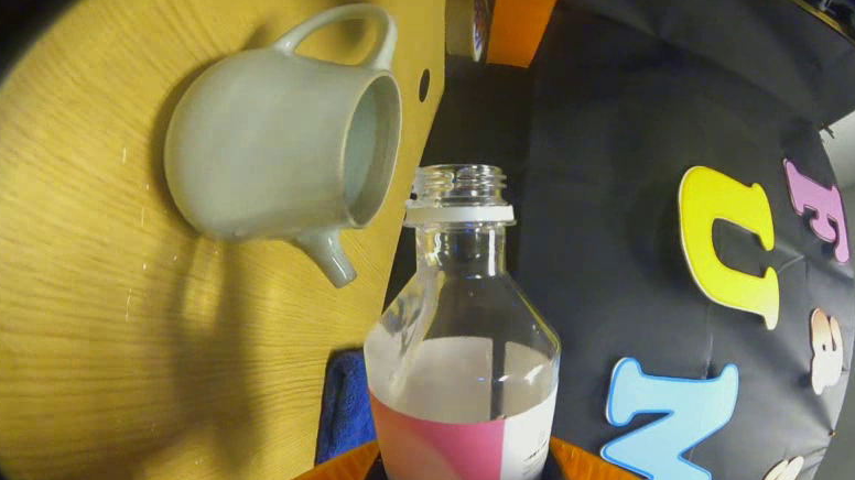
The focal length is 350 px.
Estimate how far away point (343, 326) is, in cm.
34.6
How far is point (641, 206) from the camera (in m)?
0.49
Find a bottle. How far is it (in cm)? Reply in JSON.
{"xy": [462, 344], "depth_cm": 8.2}
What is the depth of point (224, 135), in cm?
7.1
